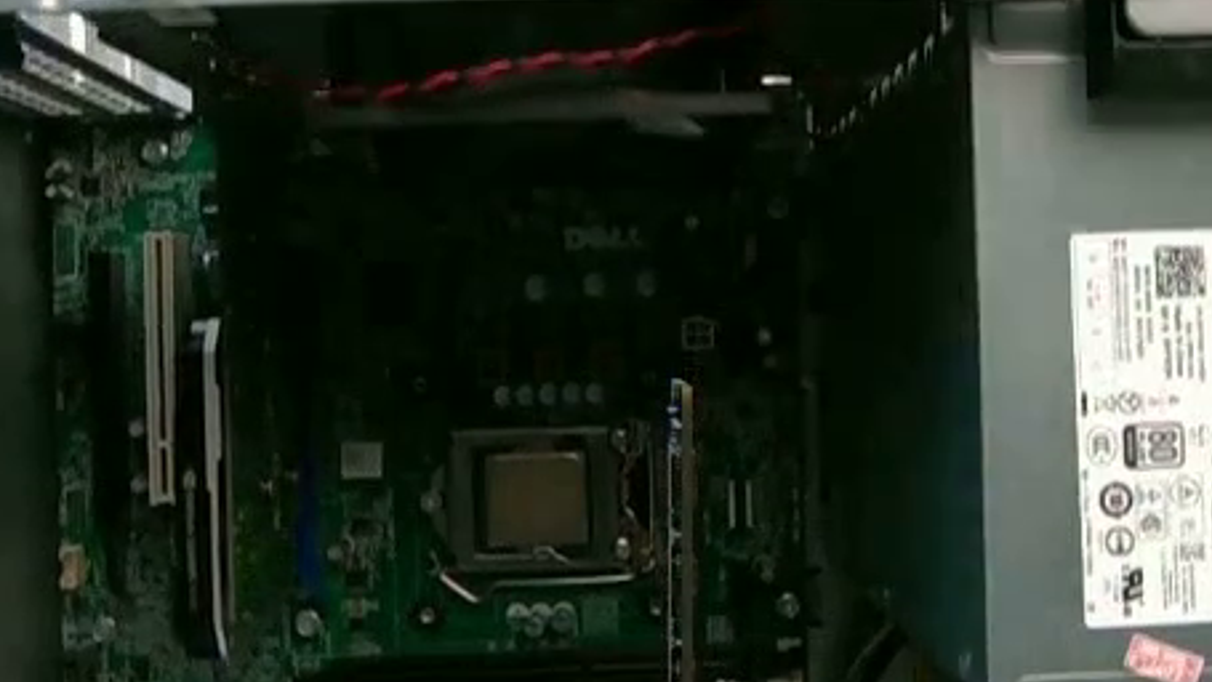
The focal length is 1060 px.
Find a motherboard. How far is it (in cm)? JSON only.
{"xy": [371, 371], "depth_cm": 34.5}
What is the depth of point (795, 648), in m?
0.346
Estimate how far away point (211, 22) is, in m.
0.203
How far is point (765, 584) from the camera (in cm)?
34.8
